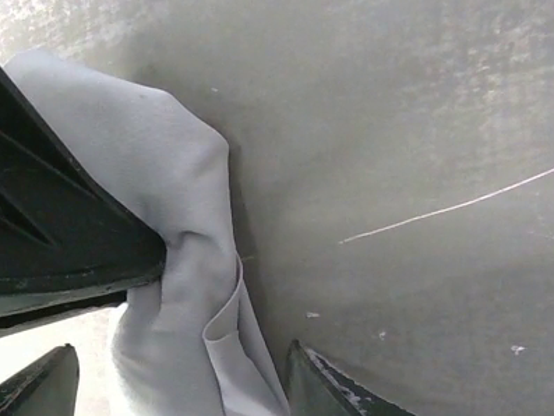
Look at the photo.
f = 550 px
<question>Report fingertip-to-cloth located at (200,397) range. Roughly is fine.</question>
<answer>1 cm.</answer>
